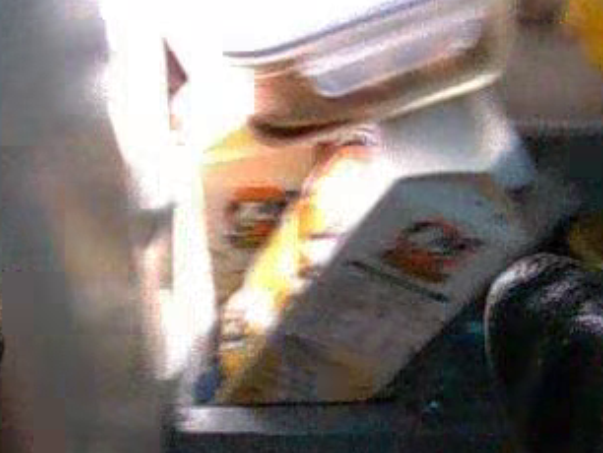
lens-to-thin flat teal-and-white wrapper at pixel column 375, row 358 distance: not found
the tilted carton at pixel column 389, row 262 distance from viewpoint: 33.9 centimeters
